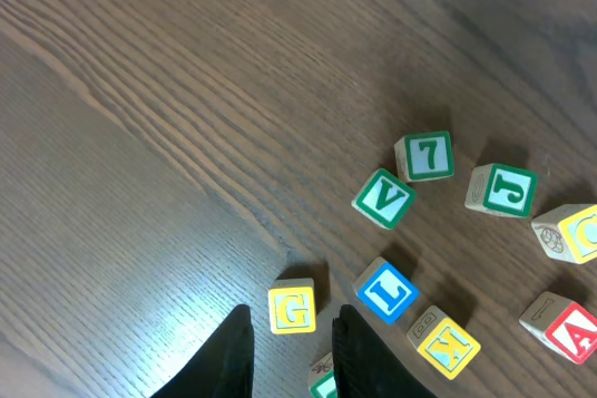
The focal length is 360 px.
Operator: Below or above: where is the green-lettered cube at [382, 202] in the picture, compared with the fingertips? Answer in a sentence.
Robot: The green-lettered cube at [382, 202] appears above the fingertips in the picture.
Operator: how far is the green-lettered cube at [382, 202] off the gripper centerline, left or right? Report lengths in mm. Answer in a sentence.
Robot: For the fingers to line up with the green-lettered cube at [382, 202], the hand should shift 61 millimeters right.
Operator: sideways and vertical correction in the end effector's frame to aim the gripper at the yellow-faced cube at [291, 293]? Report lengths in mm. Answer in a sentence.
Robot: Aligning the claw with the yellow-faced cube at [291, 293] in the end effector's frame takes 1 millimeter right and 91 millimeters down.
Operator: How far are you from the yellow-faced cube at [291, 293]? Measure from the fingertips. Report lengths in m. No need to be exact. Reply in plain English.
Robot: Straight-line range from the fingertips to the yellow-faced cube at [291, 293]: 0.15 meters.
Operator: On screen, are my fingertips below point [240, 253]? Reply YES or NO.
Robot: YES.
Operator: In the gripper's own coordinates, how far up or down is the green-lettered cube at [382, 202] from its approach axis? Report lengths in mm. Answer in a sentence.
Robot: The gripper's vertical error to the green-lettered cube at [382, 202], expressed in its own frame, is 35 millimeters down.
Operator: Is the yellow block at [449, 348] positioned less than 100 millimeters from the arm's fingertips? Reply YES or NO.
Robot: NO
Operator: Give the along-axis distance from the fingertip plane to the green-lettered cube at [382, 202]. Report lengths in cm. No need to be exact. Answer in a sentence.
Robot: Only counting the approach direction, the green-lettered cube at [382, 202] is forward of the fingertip plane by 14 centimeters.
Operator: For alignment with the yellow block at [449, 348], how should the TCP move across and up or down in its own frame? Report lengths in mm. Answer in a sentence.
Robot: Aligning the claw with the yellow block at [449, 348] in the gripper's own frame takes 104 millimeters right and 117 millimeters down.
